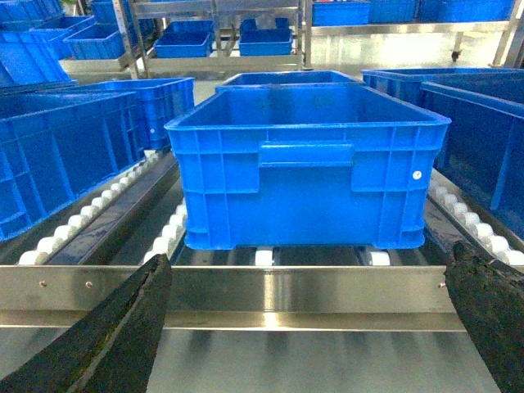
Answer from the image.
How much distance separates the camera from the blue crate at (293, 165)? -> approximately 14.0 in
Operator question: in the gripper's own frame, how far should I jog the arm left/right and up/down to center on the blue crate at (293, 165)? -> right: 0.5 in, down: 2.9 in
